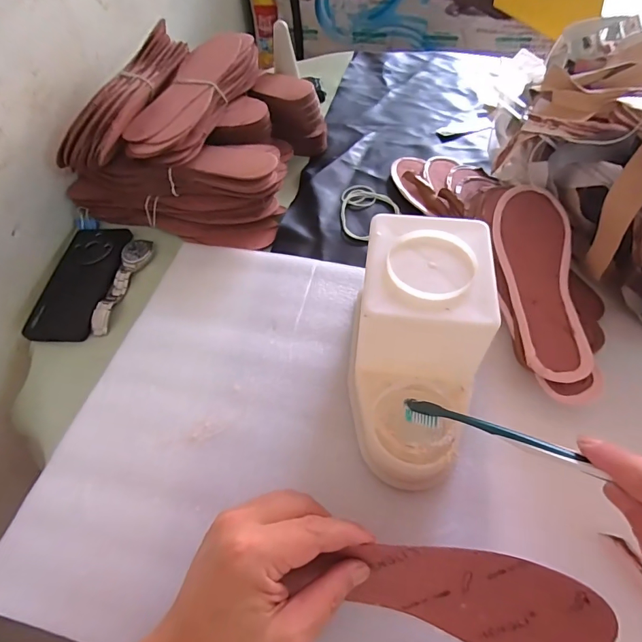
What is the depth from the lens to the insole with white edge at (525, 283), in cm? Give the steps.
Opposite edges: (523, 185), (562, 383)
True size across the line of sight ~ 19.9 cm
Size in pixels = sqrt((562 - 523)**2 + (383 - 185)**2) = 202 px
Focal length ~ 410 px
Distance = focal length * true size / size in pixels = 410 * 19.9 / 202 = 40.4 cm
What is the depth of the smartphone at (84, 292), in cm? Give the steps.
Opposite edges: (108, 228), (51, 342)
True size across the line of sight ~ 15.3 cm
Size in pixels = sqrt((108 - 51)**2 + (342 - 228)**2) = 127 px
Distance = focal length * true size / size in pixels = 410 * 15.3 / 127 = 49.4 cm
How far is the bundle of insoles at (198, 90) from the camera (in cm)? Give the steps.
Opposite edges: (249, 35), (143, 159)
True size across the line of sight ~ 20.5 cm
Size in pixels = sqrt((249 - 143)**2 + (159 - 35)**2) = 163 px
Distance = focal length * true size / size in pixels = 410 * 20.5 / 163 = 51.6 cm
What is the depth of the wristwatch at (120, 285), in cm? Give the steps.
Opposite edges: (147, 240), (91, 334)
True size across the line of sight ~ 13.0 cm
Size in pixels = sqrt((147 - 91)**2 + (334 - 240)**2) = 109 px
Distance = focal length * true size / size in pixels = 410 * 13.0 / 109 = 48.9 cm
